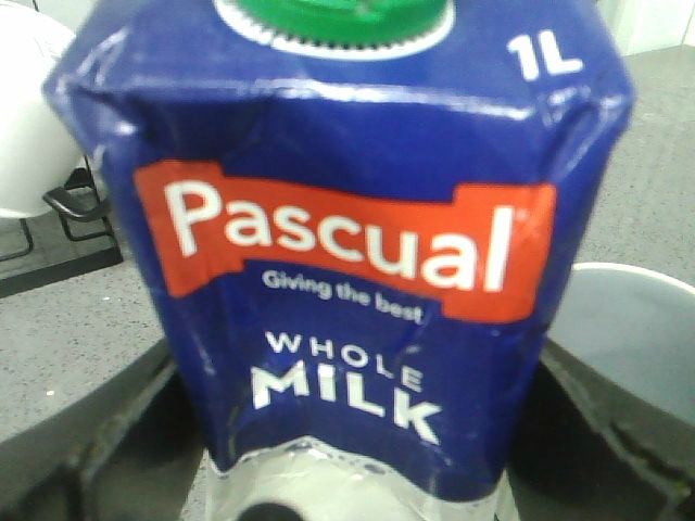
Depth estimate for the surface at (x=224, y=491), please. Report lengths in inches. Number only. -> 3.8
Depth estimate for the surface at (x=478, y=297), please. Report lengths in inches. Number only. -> 2.5
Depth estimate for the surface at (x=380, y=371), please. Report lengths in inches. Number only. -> 3.0
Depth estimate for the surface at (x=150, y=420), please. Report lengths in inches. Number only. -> 3.2
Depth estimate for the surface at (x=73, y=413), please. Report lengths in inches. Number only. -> 2.9
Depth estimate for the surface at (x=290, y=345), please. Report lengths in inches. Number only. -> 3.0
